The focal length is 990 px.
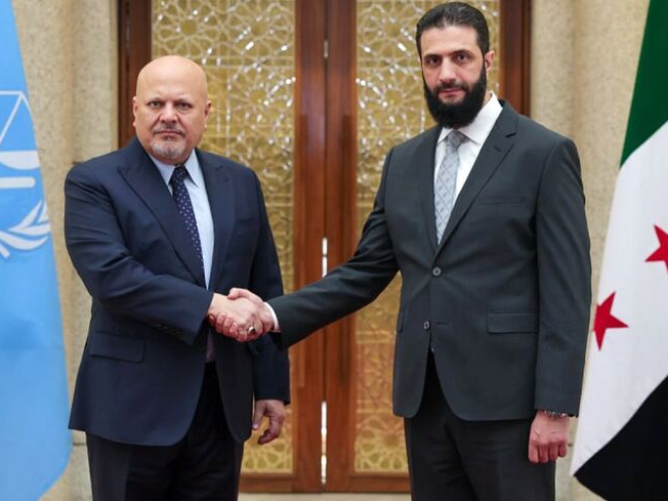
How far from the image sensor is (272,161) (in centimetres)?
473

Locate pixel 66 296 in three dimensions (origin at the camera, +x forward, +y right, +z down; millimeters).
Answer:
(4428, -1198, 206)

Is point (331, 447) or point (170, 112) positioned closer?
point (170, 112)

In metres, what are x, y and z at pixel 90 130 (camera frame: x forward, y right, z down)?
(4.55, -1.12, -0.55)

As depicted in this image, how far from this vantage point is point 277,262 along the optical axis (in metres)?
2.96

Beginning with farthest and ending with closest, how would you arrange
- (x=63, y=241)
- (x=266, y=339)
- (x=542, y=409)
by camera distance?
(x=63, y=241), (x=266, y=339), (x=542, y=409)

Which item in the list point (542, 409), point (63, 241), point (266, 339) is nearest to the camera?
point (542, 409)

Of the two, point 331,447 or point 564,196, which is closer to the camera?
point 564,196

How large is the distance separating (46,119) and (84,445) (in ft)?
4.94

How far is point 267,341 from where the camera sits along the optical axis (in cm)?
290

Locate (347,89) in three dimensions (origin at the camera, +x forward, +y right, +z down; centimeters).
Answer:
(471, 7, -76)

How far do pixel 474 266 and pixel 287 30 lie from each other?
2.53 meters

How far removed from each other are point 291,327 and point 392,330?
1961 millimetres

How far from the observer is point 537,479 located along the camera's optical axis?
247 centimetres

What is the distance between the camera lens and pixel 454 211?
251cm

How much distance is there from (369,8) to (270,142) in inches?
31.1

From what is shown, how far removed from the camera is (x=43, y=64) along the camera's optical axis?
14.2 feet

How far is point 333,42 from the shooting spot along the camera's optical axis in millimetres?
4703

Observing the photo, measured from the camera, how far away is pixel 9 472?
353cm

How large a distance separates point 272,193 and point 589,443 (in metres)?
2.19

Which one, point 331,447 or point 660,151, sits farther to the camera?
point 331,447

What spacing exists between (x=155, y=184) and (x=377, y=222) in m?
0.64

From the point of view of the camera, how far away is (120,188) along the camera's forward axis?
2689 mm
